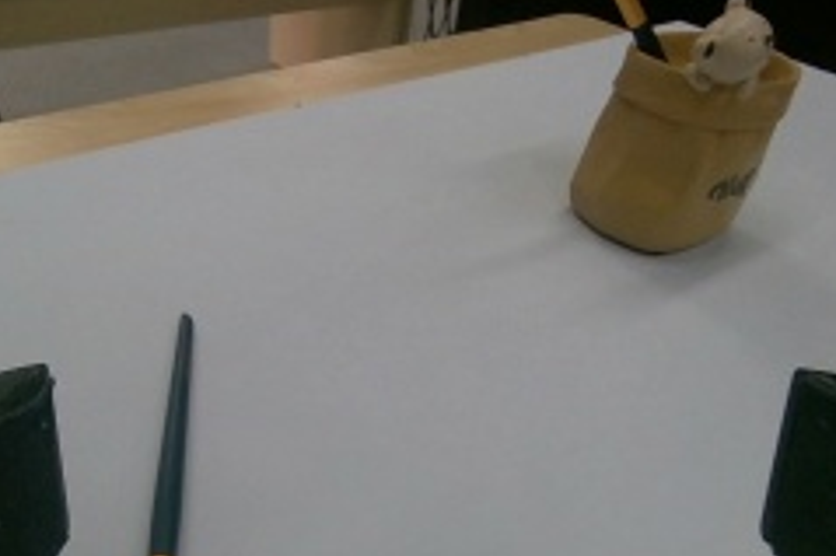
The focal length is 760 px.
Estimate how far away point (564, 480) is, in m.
0.240
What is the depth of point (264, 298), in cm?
29.9
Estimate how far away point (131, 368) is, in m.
0.263
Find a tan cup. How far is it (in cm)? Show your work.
Location: (676, 141)
Edges: (606, 108), (757, 173)
Span in pixels = √((757 - 606)² + (173 - 108)²) = 164 px
Actual span ≈ 7.3 cm
Depth = focal length · actual span / span in pixels = 760 · 7.3 / 164 = 33.8 cm
